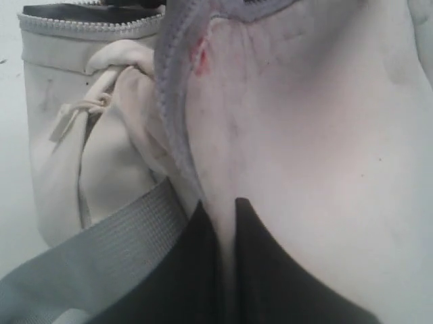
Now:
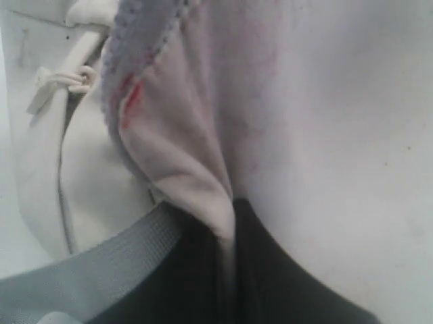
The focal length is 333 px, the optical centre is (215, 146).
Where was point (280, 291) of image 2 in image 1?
on the gripper
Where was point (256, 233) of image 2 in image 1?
on the gripper
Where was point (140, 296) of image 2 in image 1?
on the gripper
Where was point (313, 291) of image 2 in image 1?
on the gripper
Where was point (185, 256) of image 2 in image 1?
on the gripper
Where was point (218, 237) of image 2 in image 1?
on the gripper
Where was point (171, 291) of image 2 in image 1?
on the gripper
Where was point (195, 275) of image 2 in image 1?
on the gripper
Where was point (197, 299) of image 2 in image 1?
on the gripper
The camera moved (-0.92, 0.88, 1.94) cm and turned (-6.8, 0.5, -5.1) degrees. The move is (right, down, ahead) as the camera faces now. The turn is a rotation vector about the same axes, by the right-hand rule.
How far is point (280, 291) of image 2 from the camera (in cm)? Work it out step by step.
Match in image 1: it moves with the camera, so can't triangulate
Estimated depth ~ 6.6 cm
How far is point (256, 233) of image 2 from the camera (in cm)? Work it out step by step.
Match in image 1: it moves with the camera, so can't triangulate
Estimated depth ~ 9.2 cm
